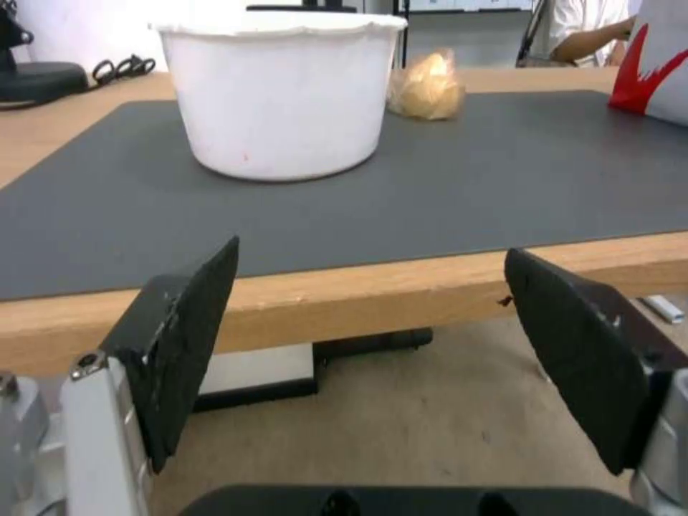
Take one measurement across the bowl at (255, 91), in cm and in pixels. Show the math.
True size: about 18.5 cm
Endpoints: (174, 85), (385, 102)
Size in pixels = sqrt((385 - 174)^2 + (102 - 85)^2) = 212 px
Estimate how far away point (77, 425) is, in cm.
6.6
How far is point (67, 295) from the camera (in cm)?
20.0
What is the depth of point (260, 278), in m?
0.217
